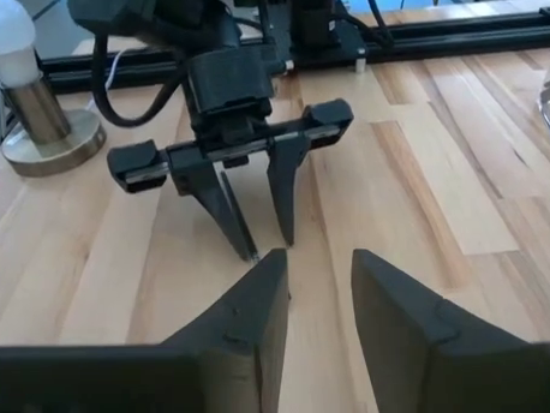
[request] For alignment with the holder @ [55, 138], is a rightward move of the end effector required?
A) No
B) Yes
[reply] A)
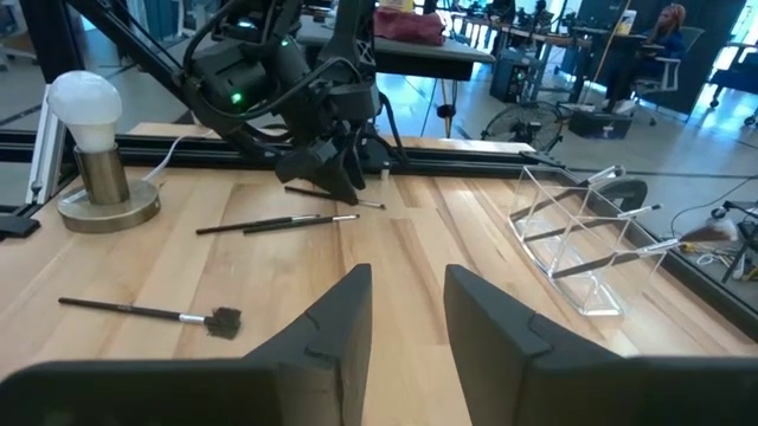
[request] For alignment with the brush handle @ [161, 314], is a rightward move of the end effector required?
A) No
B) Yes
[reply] A)
